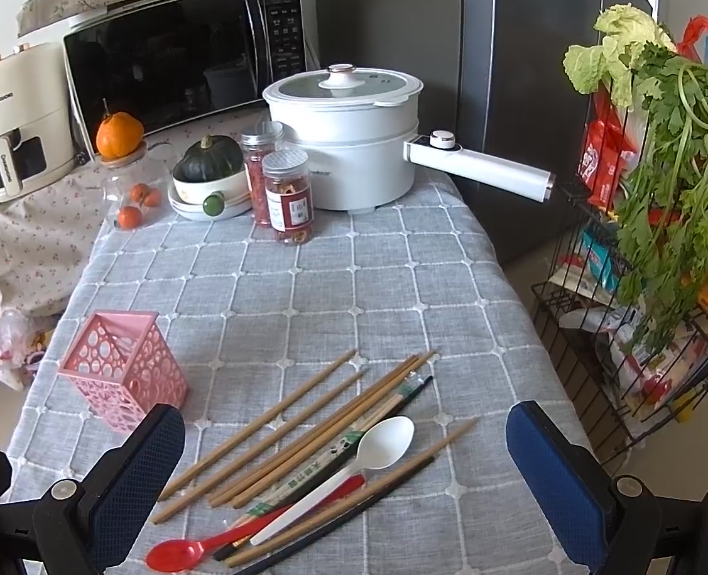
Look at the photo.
- pixel <161, 238> further than 40 inches from cam
- No.
- Is the separation between pixel <16, 240> and the camera under 52 inches?
- Yes.
- How far does pixel <296, 89> sit from pixel <571, 447> in inches? Answer in a sentence.
- The actual distance between pixel <571, 447> and pixel <296, 89> is close to 22.4 inches.
- What is the distance between the camera and pixel <119, 95> in inches? Answer in a sentence.
- The picture puts pixel <119, 95> at a depth of 21.0 inches.
- State how much farther from the camera pixel <296, 89> is than pixel <571, 447>. Use inches. Answer in a sentence.
- The distance from the camera to pixel <296, 89> minus the distance to pixel <571, 447> comes out to 17.3 inches.
- Camera-to-pixel <407, 121> range in inches? Answer in a sentence.
- Seen from the camera, pixel <407, 121> lies at a depth of 19.8 inches.
